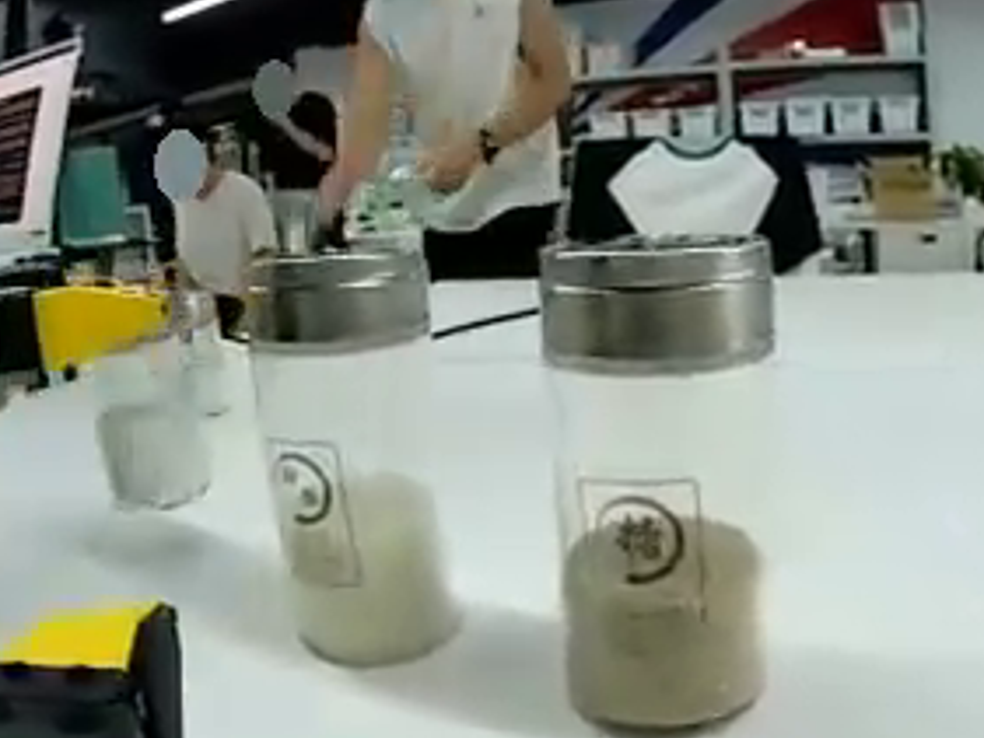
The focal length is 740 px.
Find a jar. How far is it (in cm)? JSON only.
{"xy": [656, 323], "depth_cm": 14.4}
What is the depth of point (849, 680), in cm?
17.3
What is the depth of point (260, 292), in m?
0.18
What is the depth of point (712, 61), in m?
4.96
